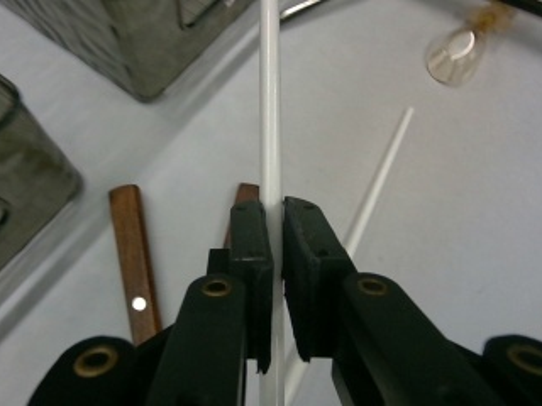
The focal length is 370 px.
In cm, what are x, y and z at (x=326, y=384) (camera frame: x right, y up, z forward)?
(2.6, -8.6, 17.5)

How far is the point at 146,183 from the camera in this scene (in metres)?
0.197

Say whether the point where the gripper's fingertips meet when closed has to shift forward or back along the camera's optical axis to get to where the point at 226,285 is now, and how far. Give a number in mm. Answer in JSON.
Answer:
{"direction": "back", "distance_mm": 47}

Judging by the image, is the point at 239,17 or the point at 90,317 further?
the point at 239,17

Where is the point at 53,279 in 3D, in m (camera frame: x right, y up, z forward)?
(-0.109, -0.038, 0.174)

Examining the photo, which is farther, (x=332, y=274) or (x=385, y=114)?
(x=385, y=114)

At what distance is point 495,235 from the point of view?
0.694 feet

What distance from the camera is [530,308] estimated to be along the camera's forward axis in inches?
7.89

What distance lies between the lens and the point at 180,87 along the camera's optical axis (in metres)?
0.219

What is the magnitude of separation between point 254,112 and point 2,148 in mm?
133

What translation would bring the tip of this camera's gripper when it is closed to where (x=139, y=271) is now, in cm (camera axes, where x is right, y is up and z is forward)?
(-6.4, -2.5, 5.9)

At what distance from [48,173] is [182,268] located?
0.252 feet

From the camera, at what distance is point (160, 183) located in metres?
0.198

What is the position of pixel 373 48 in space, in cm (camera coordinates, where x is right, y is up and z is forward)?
(6.7, 10.2, 24.7)

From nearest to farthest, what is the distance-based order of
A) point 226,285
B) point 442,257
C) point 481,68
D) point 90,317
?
point 226,285 → point 90,317 → point 442,257 → point 481,68

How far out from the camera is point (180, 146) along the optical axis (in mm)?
207

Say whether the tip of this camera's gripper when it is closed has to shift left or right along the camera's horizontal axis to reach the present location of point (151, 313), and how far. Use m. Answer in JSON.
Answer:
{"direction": "left", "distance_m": 0.056}

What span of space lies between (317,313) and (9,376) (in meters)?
0.166

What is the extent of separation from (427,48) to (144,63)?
0.184m

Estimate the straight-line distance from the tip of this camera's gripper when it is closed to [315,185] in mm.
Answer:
100

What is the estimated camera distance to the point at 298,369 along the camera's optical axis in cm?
17.4

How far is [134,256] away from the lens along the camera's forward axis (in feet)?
0.573

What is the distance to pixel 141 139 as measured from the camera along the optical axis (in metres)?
0.205

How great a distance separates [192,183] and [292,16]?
0.134 m

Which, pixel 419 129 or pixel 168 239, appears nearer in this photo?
pixel 168 239

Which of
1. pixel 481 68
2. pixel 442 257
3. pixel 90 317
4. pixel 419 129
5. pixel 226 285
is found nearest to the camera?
pixel 226 285
